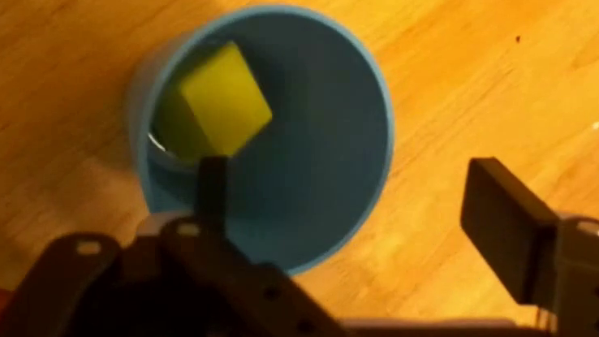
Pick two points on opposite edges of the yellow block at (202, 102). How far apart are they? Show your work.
Actual span ≈ 3.3 cm
Opposite edges: (183, 75), (237, 152)
Span in pixels = √((237 - 183)² + (152 - 75)²) = 94 px
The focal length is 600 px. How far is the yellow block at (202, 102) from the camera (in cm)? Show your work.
Depth = focal length · actual span / span in pixels = 600 · 3.3 / 94 = 21.1 cm
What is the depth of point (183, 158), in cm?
22.1
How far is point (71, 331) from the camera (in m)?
0.093
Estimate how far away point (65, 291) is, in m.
0.099
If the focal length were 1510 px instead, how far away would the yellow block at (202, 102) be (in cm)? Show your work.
Depth = focal length · actual span / span in pixels = 1510 · 3.3 / 94 = 53.0 cm
